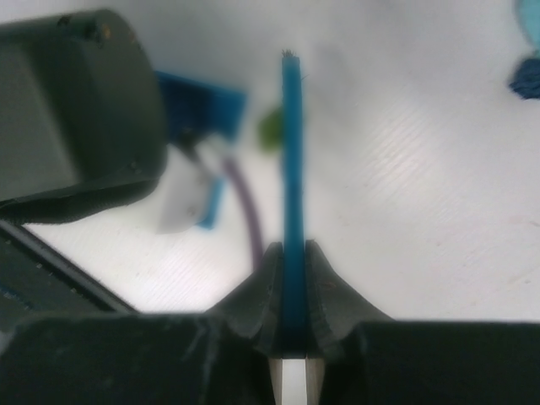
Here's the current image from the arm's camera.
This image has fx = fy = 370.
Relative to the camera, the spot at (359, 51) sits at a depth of 26.6 centimeters.
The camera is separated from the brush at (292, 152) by 11.9 centimeters.
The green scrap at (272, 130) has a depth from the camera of 28.9 centimeters.
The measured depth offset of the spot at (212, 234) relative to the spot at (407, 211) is 4.9 centimeters.
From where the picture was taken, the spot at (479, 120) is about 26.5 centimeters away.
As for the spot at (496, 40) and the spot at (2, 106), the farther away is the spot at (496, 40).
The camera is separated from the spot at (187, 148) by 22.0 centimeters.
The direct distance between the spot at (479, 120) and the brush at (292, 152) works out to 21.6 centimeters.
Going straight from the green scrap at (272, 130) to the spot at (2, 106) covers 20.6 centimeters.
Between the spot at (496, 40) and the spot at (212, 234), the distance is 28.1 centimeters.
